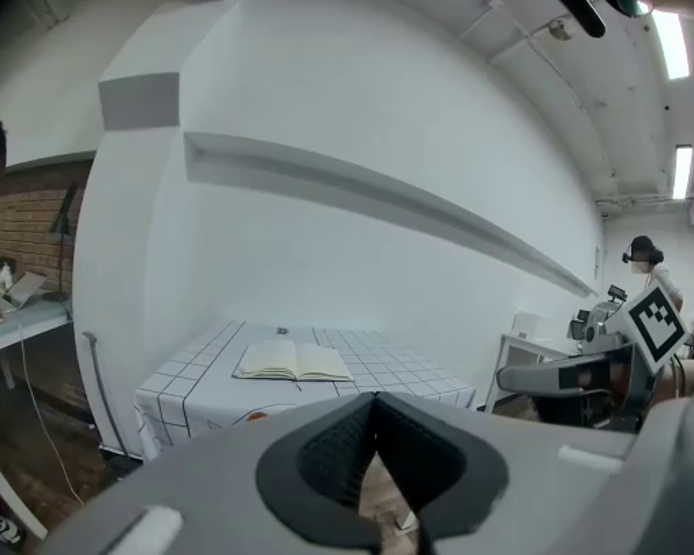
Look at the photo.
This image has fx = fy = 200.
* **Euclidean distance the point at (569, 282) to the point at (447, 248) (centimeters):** 225.2
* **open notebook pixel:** (295, 360)
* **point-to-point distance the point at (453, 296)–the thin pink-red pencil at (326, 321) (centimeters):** Thin pink-red pencil not visible
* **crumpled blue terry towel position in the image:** Crumpled blue terry towel not visible
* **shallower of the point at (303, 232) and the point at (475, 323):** point at (303, 232)
